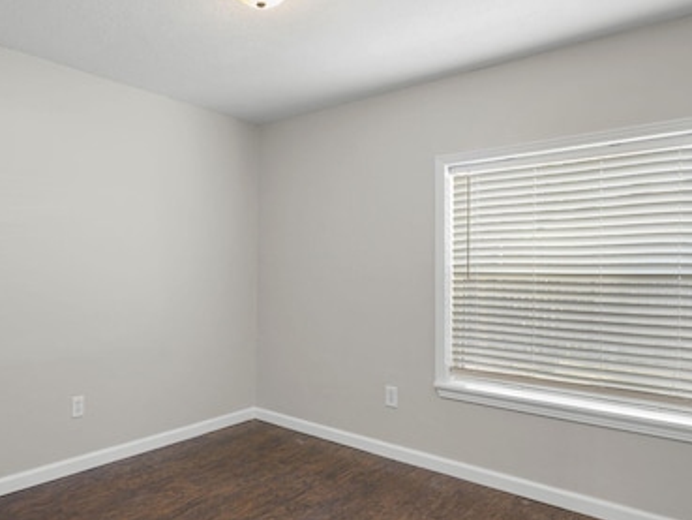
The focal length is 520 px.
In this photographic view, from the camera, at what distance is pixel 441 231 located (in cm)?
356

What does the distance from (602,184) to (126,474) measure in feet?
10.6

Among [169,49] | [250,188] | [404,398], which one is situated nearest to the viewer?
[169,49]

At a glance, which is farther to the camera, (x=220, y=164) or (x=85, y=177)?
(x=220, y=164)

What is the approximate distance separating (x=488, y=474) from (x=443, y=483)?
270mm

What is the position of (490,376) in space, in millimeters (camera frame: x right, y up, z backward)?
(855, -727, -3472)

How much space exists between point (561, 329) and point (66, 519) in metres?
2.91

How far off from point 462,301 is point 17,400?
2811mm

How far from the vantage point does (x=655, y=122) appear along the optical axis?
115 inches

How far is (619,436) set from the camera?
300 cm

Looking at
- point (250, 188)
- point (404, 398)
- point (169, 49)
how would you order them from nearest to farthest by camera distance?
point (169, 49) → point (404, 398) → point (250, 188)

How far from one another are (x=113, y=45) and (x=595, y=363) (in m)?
3.21

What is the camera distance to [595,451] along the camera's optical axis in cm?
306

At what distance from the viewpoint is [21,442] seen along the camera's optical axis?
2.73m

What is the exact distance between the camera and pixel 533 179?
10.9ft

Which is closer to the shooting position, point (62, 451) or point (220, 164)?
point (62, 451)

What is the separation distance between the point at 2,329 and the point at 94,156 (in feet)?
4.04

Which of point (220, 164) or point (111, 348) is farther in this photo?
point (220, 164)

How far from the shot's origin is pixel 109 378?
324 centimetres

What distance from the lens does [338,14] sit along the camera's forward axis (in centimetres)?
260

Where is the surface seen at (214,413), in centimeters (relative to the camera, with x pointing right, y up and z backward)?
(-108, -124, -404)

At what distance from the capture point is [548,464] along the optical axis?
10.4 feet

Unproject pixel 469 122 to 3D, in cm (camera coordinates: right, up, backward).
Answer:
(73, 86, -346)
